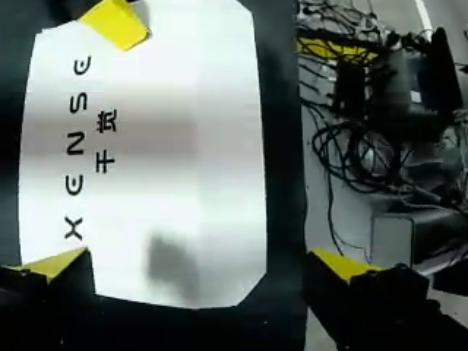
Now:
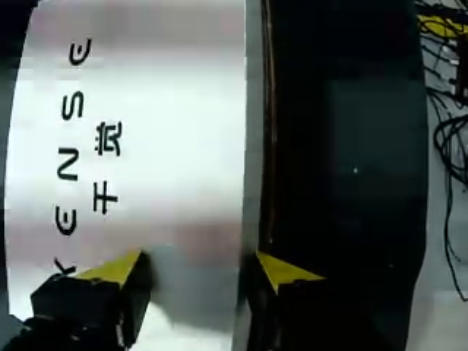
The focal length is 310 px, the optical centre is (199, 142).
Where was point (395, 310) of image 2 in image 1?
[294, 240]
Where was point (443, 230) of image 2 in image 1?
[327, 219]
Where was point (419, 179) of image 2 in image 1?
[297, 158]
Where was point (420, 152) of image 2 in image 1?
[296, 142]
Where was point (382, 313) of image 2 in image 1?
[286, 243]
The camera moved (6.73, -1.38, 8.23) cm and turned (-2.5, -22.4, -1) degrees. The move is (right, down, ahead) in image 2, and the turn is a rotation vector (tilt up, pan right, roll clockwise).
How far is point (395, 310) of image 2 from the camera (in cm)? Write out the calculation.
Same point in image 1: (294, 240)
Lens distortion: too large to triangulate
Depth by eye ~ 12.8 cm
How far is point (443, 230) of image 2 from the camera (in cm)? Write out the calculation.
Same point in image 1: (327, 219)
Lens distortion: too large to triangulate
Depth by eye ~ 64.4 cm
